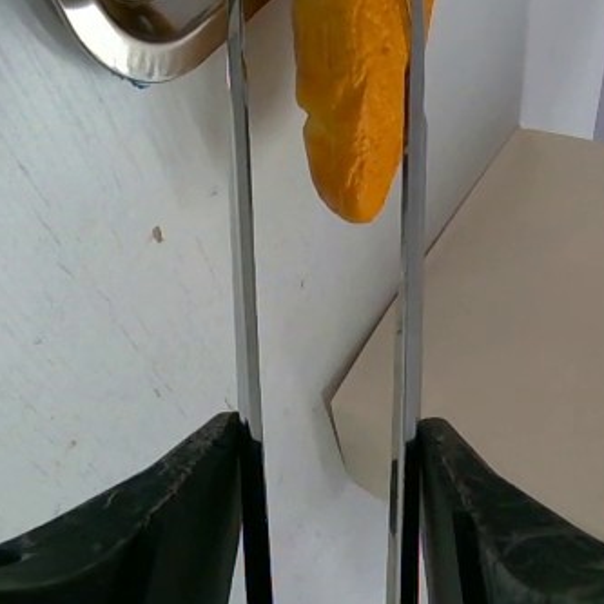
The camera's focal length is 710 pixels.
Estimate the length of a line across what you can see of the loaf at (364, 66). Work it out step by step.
True span ≈ 3.5 cm
Edges: (298, 66), (405, 66)
Span in the image = 405 − 298 = 107 px
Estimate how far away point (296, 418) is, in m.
0.398
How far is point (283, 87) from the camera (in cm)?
27.6
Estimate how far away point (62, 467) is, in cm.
25.4
